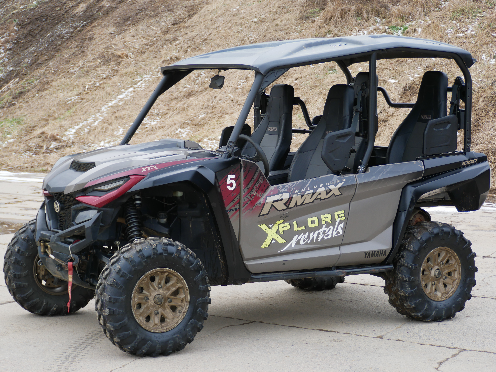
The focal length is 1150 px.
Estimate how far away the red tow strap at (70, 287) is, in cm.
730.1
